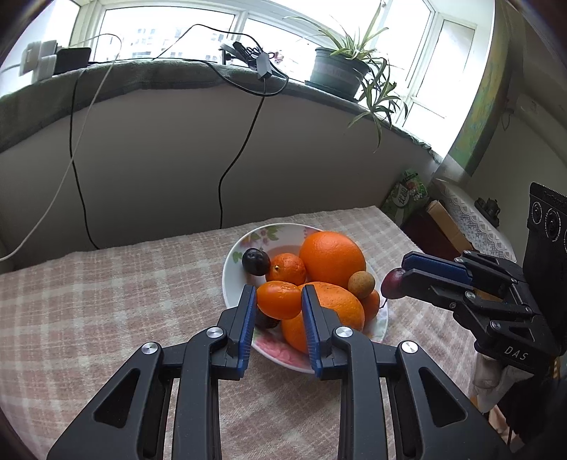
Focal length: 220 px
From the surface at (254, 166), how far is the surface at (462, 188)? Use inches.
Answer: 66.1
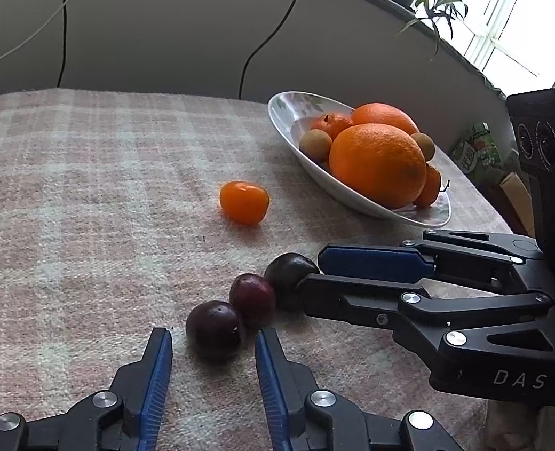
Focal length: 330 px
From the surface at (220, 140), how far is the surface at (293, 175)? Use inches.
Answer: 2.5
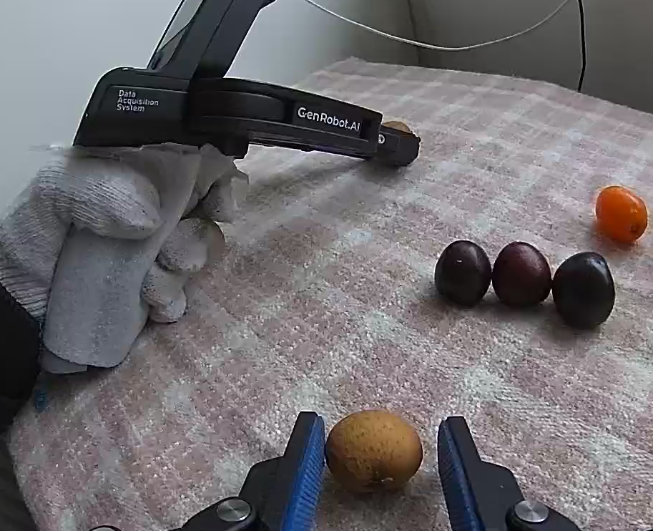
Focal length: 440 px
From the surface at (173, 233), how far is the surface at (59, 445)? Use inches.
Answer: 4.5
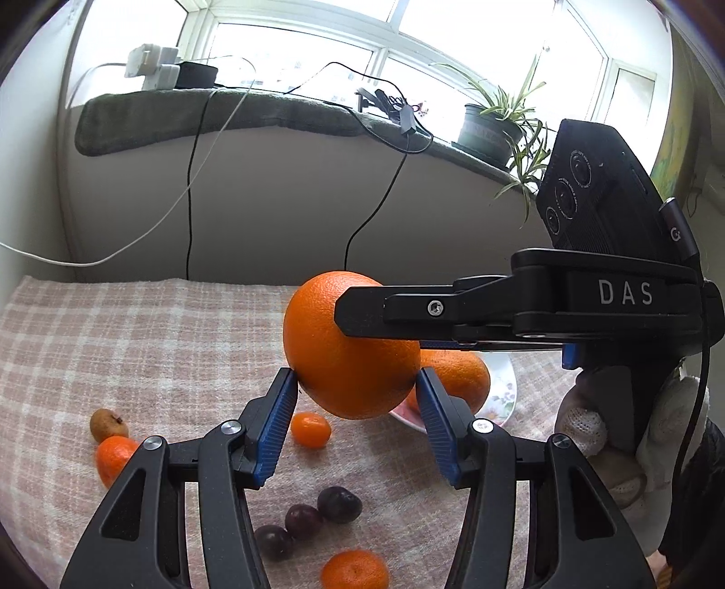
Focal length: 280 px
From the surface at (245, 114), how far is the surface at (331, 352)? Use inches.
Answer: 12.7
